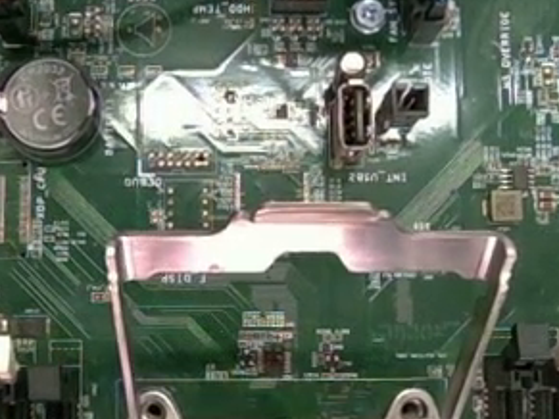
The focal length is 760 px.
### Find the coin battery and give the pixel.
(45, 110)

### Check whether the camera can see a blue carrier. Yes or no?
no

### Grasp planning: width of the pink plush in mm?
This image doesn't seem to have a pink plush in it.

